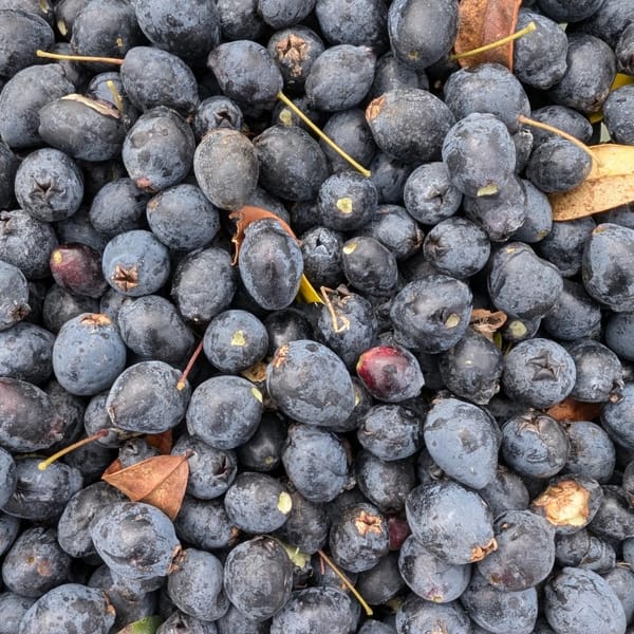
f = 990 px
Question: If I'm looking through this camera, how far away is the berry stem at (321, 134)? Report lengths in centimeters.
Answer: About 16.1 cm.

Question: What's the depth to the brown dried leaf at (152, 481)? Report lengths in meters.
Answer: About 0.150 m from the camera.

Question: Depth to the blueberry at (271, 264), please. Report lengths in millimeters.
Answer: Its depth is about 147 mm.

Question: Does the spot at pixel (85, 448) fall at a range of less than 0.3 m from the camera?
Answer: Yes

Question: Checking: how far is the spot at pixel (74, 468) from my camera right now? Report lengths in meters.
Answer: 0.157 m from the camera.

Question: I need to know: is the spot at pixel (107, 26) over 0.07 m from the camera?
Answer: Yes

